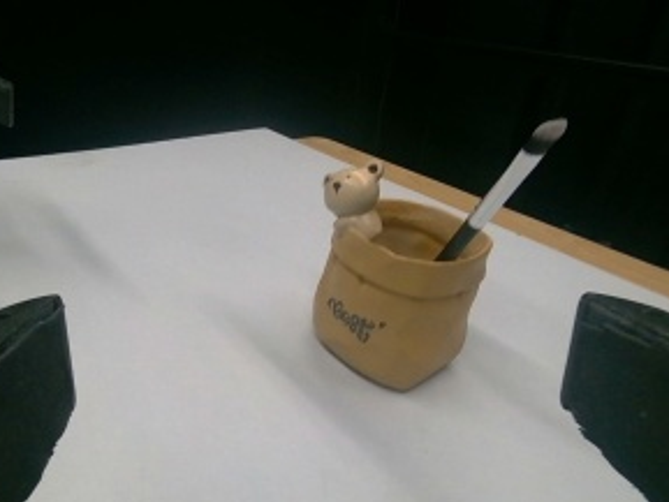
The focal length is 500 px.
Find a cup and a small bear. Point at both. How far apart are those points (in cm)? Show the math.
Cup: pixel (394, 297), depth ≈ 23.5 cm
Small bear: pixel (350, 186), depth ≈ 24.2 cm
Gap across the image ≈ 5.7 cm
Depth gap = 24.2 - 23.5 = 0.7 cm
Distance = √(gap across the image² + depth gap²) = √(5.7² + 0.7²) = 5.7 cm
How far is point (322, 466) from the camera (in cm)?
21.8
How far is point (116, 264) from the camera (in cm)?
36.1
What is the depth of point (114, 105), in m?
0.930
